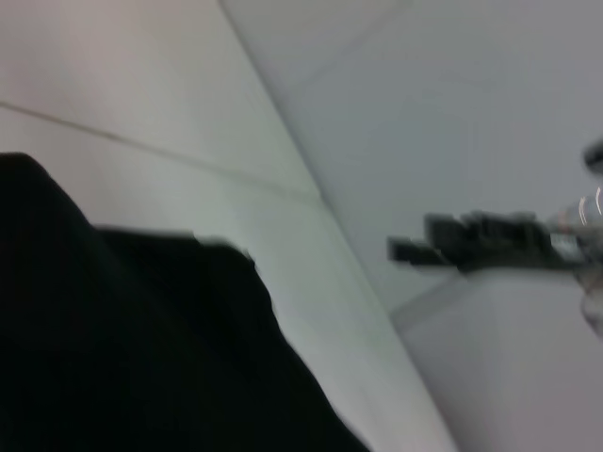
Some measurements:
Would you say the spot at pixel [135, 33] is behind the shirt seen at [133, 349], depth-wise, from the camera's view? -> Yep
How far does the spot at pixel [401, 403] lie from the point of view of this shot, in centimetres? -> It's 71 cm away.
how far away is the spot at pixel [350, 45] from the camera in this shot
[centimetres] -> I'd say 89 cm.
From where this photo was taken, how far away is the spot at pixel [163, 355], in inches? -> 14 in from the camera.
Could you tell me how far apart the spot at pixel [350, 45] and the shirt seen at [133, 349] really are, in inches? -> Approximately 27 in.
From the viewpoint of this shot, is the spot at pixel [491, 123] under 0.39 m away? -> Nope
